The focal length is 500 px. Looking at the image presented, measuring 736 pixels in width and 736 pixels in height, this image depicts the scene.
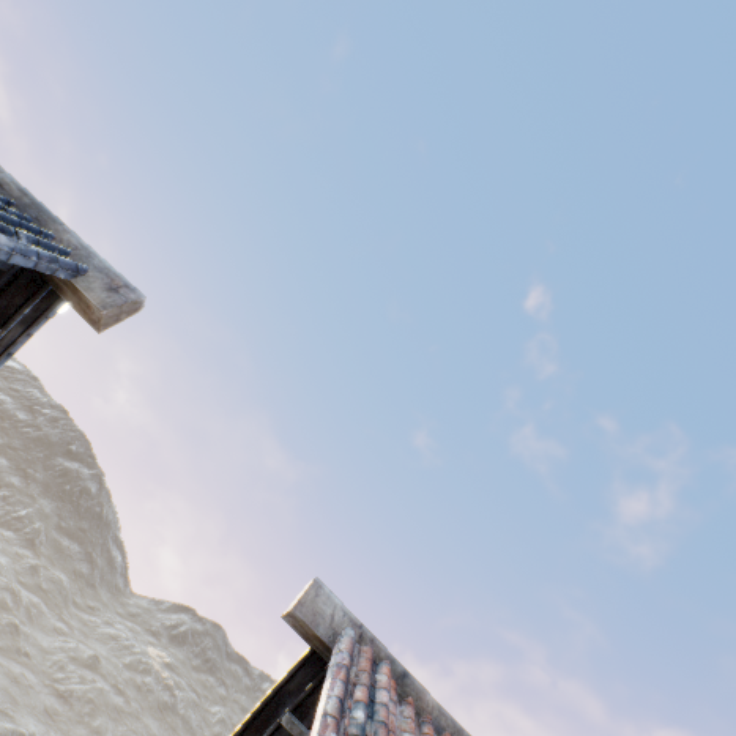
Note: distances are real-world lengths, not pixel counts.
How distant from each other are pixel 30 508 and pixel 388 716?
91768 millimetres

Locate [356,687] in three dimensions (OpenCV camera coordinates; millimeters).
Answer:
(-84, 2178, 3236)

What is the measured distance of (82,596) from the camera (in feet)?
245

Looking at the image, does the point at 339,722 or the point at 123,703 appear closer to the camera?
the point at 339,722

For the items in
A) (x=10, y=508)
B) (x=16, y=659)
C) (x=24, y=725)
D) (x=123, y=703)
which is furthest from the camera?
(x=10, y=508)

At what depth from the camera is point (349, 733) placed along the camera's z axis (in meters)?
2.76

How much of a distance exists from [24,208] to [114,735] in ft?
210

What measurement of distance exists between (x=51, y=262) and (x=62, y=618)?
259 ft

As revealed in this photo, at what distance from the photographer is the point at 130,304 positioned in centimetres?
382

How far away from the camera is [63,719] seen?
141ft

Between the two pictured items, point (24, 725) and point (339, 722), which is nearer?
point (339, 722)

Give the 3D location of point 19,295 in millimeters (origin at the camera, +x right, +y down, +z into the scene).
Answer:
(-2661, -532, 3770)

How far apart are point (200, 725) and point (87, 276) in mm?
90891

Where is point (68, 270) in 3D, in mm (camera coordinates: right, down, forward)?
(-2137, -674, 3549)

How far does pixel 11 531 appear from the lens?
68228 mm

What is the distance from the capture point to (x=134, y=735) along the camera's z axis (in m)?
51.6

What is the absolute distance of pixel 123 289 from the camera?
12.6 ft

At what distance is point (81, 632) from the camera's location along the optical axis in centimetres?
6430

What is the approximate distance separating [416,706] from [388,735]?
2.63 feet

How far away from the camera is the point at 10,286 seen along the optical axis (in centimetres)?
378

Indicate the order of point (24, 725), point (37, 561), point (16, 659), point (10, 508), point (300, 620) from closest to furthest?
point (300, 620) < point (24, 725) < point (16, 659) < point (37, 561) < point (10, 508)

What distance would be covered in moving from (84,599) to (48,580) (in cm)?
1078
